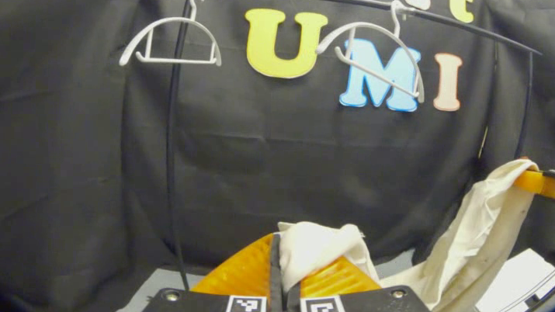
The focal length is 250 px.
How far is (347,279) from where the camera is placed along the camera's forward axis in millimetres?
94

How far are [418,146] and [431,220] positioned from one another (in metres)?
0.602

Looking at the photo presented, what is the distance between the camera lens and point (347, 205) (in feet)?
3.604

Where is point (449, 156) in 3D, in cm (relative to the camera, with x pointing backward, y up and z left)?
(-104.9, -4.4, -86.7)

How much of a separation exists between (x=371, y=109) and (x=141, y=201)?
3.613ft

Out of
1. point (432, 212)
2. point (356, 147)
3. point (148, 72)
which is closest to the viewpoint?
point (148, 72)

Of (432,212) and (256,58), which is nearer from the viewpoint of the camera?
(256,58)

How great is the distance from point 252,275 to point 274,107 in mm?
847

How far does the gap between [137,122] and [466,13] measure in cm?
162.0

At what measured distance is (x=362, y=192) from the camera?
1.078m

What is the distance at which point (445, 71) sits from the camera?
0.871 m

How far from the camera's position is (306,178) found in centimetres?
102.5

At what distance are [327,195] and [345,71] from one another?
1.977 ft

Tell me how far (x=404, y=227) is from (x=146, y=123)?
140.9cm

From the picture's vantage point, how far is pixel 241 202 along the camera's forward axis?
104.9 centimetres

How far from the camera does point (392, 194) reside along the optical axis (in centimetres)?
111.6

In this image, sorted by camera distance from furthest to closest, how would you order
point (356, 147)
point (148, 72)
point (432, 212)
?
point (432, 212), point (356, 147), point (148, 72)

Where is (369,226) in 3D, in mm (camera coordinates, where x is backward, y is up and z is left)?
(-1179, -429, -462)

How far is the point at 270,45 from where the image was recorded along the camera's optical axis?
2.703 ft

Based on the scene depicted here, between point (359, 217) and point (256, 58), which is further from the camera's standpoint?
point (359, 217)

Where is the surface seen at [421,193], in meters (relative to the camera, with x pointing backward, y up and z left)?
(-1.128, -0.255, -0.741)

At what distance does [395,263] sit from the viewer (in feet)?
4.459

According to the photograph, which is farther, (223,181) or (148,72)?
(223,181)
